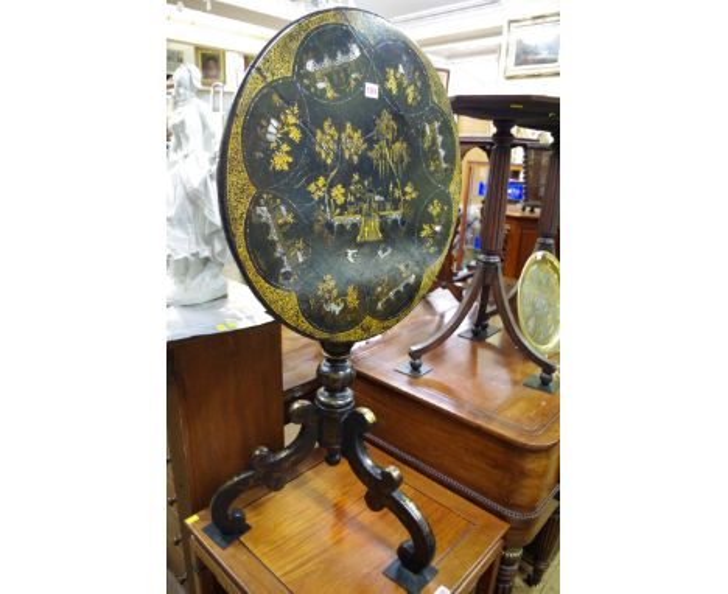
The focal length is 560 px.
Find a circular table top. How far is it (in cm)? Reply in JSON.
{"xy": [339, 176], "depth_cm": 96.6}
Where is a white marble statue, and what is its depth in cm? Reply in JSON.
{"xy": [192, 201], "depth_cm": 120.7}
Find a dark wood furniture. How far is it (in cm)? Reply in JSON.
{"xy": [497, 229], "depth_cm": 163.3}
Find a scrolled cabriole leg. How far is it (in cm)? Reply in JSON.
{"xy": [262, 475], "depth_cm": 117.4}
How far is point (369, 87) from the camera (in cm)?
97.2
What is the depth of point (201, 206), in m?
1.207
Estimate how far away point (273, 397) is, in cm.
130.6
